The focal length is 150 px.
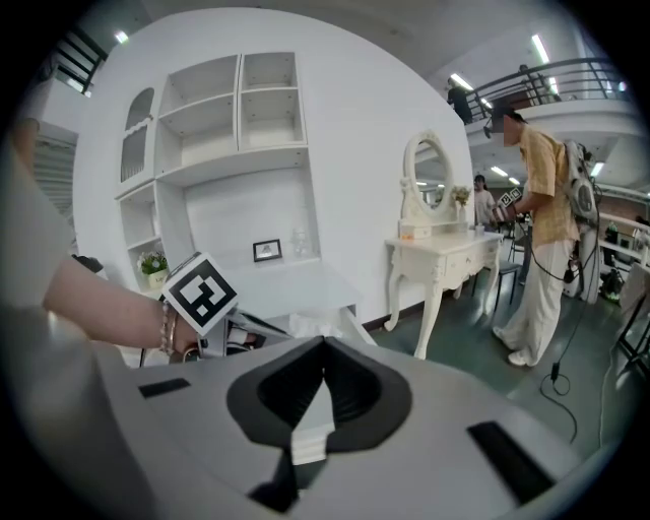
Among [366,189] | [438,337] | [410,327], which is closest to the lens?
[366,189]

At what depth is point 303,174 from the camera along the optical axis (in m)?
0.741

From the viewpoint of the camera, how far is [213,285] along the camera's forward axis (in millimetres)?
135

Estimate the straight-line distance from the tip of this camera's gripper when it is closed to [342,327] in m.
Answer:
0.340

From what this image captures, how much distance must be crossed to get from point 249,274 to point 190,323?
57.0 cm

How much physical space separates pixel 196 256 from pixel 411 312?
1.639 m

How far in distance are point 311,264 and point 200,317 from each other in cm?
55.3

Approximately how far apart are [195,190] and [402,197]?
4.379ft

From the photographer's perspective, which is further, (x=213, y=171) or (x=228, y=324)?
(x=213, y=171)

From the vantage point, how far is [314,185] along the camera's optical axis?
1.952 feet

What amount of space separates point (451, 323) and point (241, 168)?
1965mm

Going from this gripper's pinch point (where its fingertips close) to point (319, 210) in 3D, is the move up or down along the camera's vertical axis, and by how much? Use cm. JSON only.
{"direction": "up", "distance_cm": 26.7}

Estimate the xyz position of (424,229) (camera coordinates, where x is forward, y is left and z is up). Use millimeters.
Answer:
(931, -658, 216)

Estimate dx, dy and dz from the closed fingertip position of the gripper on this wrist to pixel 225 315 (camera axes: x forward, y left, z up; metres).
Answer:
(0.037, 0.104, -0.007)

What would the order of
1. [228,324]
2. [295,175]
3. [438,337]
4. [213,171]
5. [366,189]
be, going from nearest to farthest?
[228,324]
[213,171]
[295,175]
[366,189]
[438,337]

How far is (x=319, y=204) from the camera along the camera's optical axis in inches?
24.68

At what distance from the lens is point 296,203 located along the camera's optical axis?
825mm

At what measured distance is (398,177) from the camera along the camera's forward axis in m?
0.959

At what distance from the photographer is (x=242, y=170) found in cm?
65.0

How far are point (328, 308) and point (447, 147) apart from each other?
5.625 feet

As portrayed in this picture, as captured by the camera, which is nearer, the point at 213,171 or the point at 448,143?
the point at 213,171

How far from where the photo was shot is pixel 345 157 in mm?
823

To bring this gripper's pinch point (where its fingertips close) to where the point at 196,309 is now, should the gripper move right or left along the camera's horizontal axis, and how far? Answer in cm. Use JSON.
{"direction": "left", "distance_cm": 12.2}

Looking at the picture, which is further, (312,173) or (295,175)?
(295,175)

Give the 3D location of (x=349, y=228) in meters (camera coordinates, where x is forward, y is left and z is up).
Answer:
(0.948, -0.142, 0.207)

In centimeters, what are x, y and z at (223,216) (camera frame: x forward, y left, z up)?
(72.9, 56.9, 24.1)

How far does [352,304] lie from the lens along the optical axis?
388 millimetres
